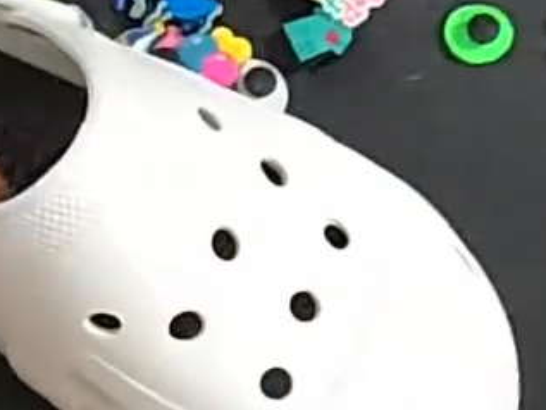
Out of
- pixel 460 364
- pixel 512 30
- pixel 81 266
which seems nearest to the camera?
pixel 81 266

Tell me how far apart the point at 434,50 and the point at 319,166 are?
12.0 centimetres

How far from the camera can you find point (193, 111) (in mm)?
270

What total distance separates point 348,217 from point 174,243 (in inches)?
2.15

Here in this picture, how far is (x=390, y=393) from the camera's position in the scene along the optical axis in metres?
0.259

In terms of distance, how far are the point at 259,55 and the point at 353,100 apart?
3.9 centimetres

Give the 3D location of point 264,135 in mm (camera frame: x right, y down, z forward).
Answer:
(-3, -19, 279)

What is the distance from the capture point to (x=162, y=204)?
0.249 m

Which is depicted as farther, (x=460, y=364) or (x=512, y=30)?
(x=512, y=30)

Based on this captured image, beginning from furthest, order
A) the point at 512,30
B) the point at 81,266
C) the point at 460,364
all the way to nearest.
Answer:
the point at 512,30 → the point at 460,364 → the point at 81,266

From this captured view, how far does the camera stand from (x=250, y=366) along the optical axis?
0.251 m

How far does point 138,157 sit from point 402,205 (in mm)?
81

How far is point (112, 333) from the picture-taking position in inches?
9.67

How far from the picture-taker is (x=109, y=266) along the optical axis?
241mm

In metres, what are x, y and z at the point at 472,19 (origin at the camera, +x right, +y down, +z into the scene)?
(0.072, -0.067, 0.378)

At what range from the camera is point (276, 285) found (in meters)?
0.258

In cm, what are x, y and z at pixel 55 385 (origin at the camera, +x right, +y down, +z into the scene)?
(-6.3, 5.3, 28.1)

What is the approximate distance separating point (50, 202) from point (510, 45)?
210 millimetres

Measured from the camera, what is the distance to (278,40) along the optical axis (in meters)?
0.374

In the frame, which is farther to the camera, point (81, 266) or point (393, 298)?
point (393, 298)

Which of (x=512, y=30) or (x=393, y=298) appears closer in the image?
(x=393, y=298)

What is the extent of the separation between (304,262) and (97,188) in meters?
0.060

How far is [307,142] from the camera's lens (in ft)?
0.937
